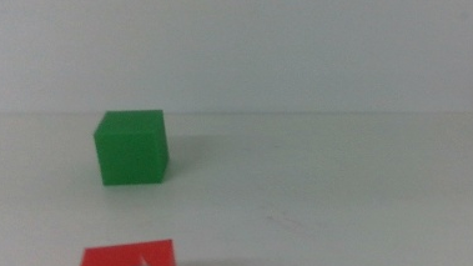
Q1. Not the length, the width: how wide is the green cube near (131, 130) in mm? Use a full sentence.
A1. The green cube near (131, 130) is roughly 60 mm across.

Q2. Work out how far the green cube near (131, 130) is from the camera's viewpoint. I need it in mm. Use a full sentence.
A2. The depth of the green cube near (131, 130) is 494 mm.

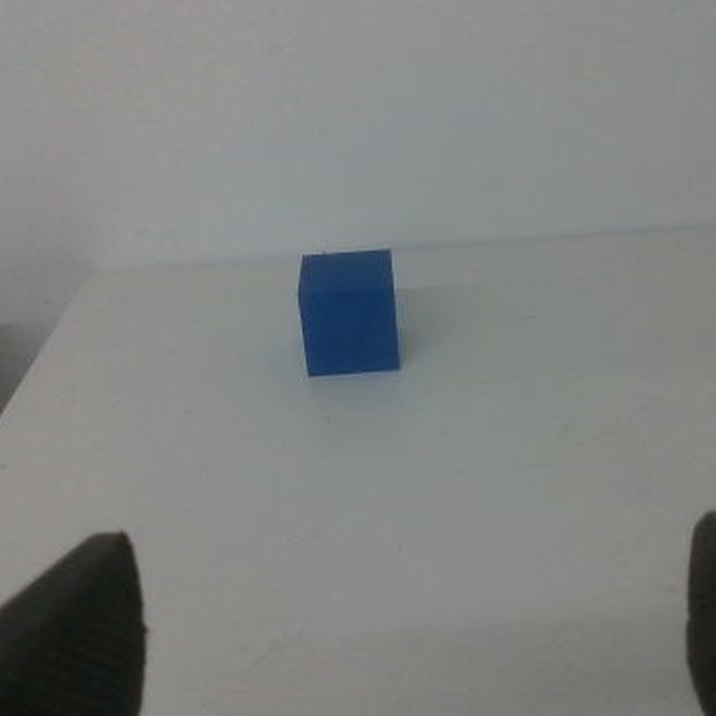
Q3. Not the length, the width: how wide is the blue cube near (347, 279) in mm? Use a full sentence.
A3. The blue cube near (347, 279) is roughly 49 mm across.

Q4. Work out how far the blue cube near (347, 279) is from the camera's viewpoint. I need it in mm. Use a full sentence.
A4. The depth of the blue cube near (347, 279) is 478 mm.

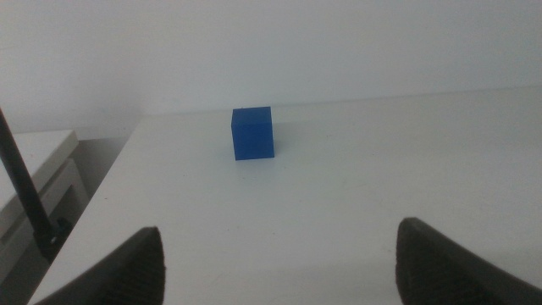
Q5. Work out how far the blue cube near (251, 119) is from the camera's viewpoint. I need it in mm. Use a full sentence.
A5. The depth of the blue cube near (251, 119) is 480 mm.

